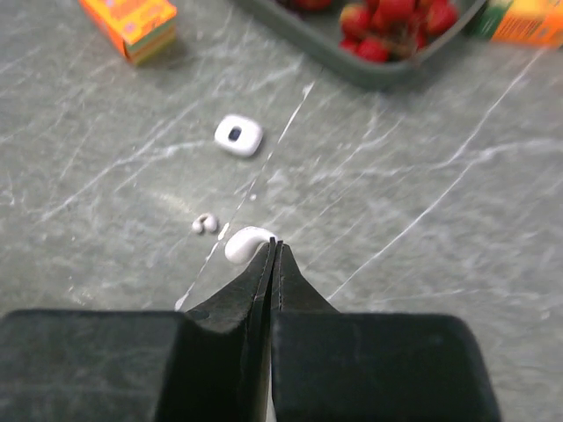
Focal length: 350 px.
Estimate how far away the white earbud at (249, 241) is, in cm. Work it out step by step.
True size: about 2.1 cm
Endpoints: (227, 258), (266, 230)
Size in pixels = sqrt((266 - 227)^2 + (258 - 230)^2) = 48 px
Depth = focal length * true size / size in pixels = 350 * 2.1 / 48 = 15.3 cm
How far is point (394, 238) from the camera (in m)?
0.38
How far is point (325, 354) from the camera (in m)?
0.03
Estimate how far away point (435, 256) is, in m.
0.37
